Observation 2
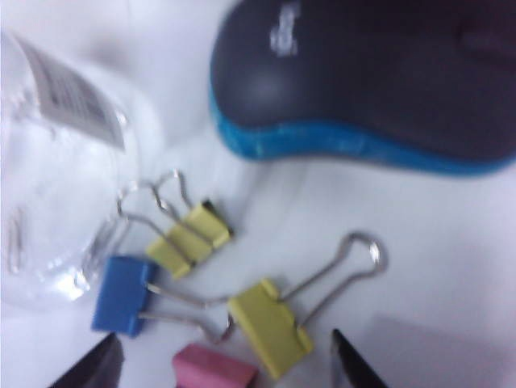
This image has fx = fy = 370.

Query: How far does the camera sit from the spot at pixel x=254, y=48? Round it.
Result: 10 centimeters
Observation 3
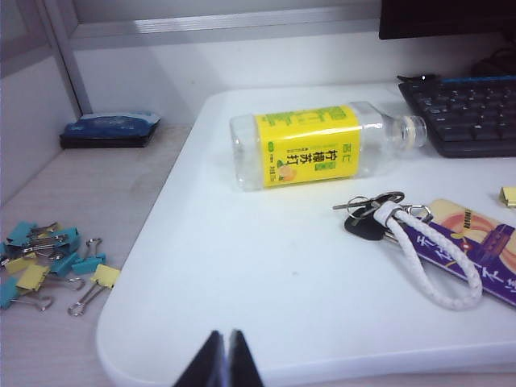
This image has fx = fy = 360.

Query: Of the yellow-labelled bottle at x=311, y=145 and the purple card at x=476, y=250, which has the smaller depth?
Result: the purple card
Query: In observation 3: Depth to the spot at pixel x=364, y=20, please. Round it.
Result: 52 centimeters
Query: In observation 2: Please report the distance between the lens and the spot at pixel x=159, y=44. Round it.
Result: 15 centimeters
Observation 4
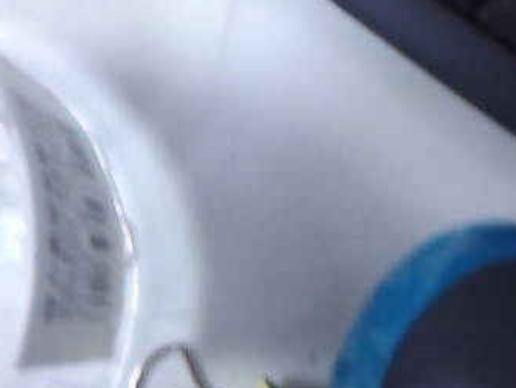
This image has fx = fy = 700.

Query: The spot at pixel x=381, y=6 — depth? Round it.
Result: 13 centimeters
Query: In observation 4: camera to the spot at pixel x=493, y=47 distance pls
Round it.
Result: 12 centimeters
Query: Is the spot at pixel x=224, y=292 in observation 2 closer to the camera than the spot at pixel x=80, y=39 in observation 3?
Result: yep
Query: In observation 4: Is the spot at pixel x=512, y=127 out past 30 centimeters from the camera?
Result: nope
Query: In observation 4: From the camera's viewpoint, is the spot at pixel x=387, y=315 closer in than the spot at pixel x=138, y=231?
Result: yep
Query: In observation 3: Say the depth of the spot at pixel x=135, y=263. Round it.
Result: 26 centimeters
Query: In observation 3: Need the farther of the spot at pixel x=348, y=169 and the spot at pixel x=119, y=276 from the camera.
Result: the spot at pixel x=348, y=169
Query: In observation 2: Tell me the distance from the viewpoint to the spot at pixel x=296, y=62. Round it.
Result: 9 centimeters
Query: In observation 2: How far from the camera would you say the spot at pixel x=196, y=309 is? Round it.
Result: 13 centimeters
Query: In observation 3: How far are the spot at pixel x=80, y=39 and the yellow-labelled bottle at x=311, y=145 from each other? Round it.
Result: 45 centimeters
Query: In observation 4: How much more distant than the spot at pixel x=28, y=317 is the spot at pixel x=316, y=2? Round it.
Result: 5 centimeters
